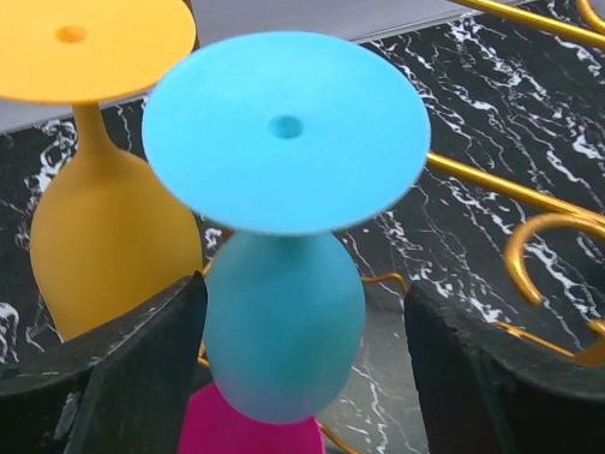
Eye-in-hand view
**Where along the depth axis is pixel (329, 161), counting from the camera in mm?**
Somewhere near 115 mm.

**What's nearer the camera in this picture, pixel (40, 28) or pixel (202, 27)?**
Pixel (40, 28).

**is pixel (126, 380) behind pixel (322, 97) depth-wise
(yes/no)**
No

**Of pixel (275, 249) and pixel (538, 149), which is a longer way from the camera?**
That would be pixel (538, 149).

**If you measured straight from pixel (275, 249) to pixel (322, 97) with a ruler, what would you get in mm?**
Somewhere around 62 mm.

